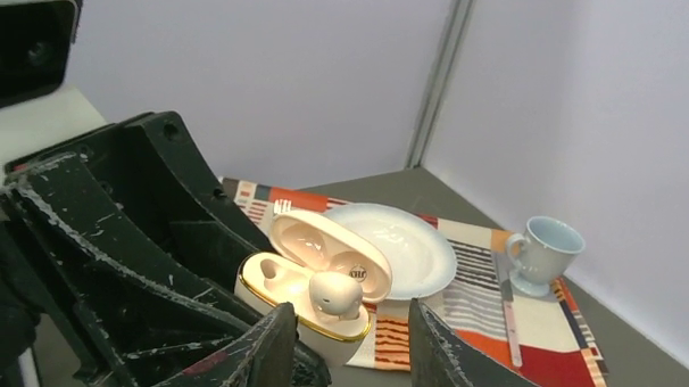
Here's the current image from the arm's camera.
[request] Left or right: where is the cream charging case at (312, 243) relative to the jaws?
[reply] Left
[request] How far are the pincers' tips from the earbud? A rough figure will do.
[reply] Roughly 0.01 metres
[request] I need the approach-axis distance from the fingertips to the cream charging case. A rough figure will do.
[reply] Roughly 0.03 metres
